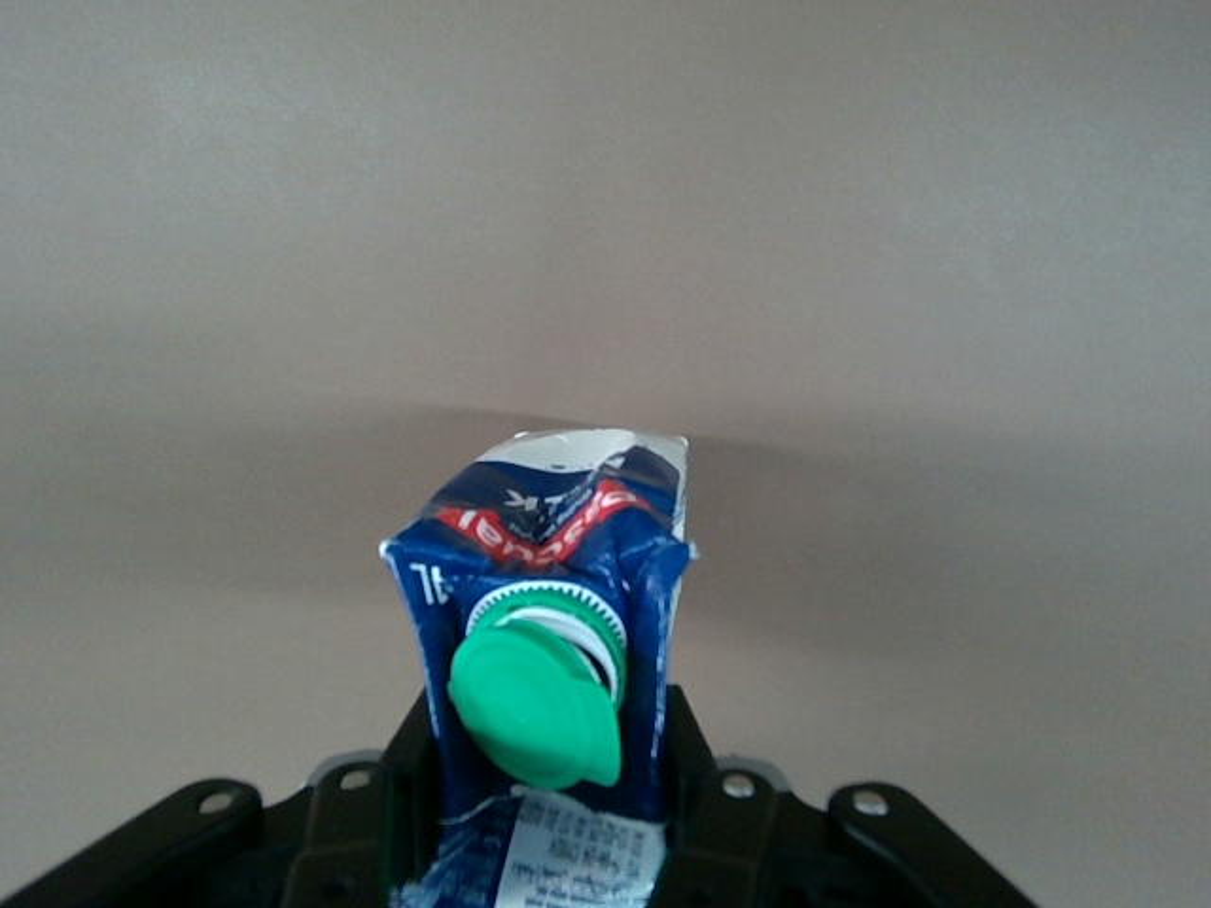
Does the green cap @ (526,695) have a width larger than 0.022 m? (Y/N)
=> Y
